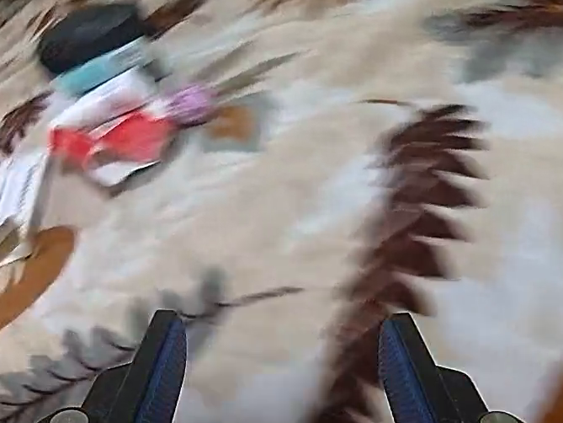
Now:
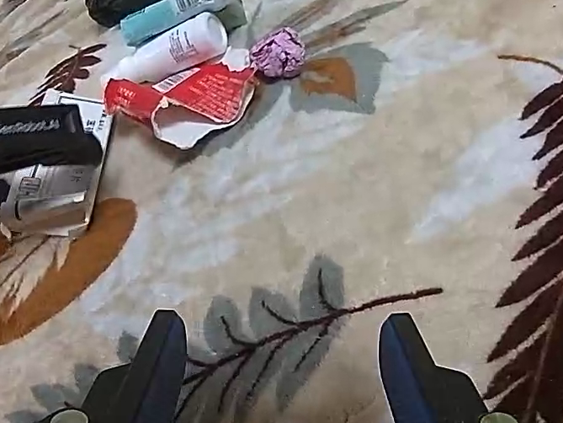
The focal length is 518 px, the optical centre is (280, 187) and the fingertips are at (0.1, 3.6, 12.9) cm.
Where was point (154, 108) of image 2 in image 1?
[91, 151]
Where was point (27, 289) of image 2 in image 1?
out of view
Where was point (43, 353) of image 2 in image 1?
[6, 349]
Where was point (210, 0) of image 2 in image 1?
[138, 56]
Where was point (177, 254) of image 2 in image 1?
[107, 268]
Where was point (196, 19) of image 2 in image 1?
[126, 74]
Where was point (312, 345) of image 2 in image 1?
[203, 331]
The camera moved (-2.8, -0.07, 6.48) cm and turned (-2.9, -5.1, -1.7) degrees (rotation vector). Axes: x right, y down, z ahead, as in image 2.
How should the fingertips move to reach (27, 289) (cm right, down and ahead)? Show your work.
Same point in image 1: out of view, so can't triangulate
Depth by eye ≈ 24.5 cm
Right of the camera ≈ -13.3 cm
Down from the camera ≈ 5.4 cm
From the fingertips = (right, down, depth) - fingertips = (-13.3, 5.4, 24.5) - (0.1, 3.6, 12.9) = (-13.4, 1.8, 11.6) cm
Is that point where the fingertips would close? no
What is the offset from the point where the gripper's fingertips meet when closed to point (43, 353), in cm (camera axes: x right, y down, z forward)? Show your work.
Same point in image 1: (6, 349)
Lens distortion: too large to triangulate
Depth by eye ≈ 21.3 cm
Right of the camera ≈ -11.0 cm
Down from the camera ≈ 7.7 cm
From the fingertips = (right, down, depth) - fingertips = (-11.0, 7.7, 21.3) - (0.1, 3.6, 12.9) = (-11.1, 4.1, 8.4) cm
Is that point where the fingertips would close? no
